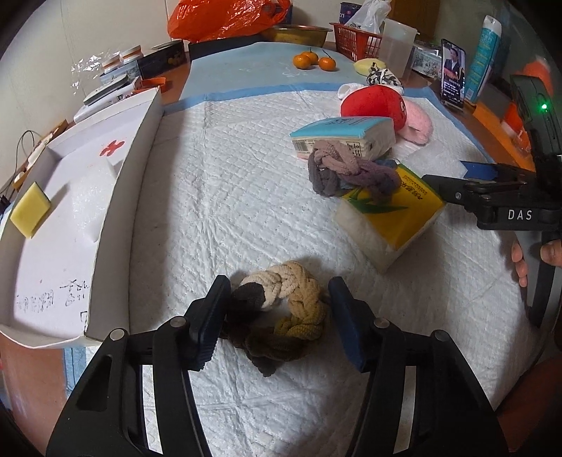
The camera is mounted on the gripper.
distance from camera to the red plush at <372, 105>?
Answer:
15.0 cm
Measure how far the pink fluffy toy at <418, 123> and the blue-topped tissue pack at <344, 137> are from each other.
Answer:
13.1 cm
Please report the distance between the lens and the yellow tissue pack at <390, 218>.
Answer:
11.6 cm
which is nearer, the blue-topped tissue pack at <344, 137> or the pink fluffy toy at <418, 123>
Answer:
the blue-topped tissue pack
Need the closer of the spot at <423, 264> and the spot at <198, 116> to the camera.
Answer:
the spot at <423, 264>
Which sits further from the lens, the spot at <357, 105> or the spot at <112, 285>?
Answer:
the spot at <357, 105>
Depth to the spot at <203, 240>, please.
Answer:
14.0 cm
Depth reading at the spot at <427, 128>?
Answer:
17.8 cm
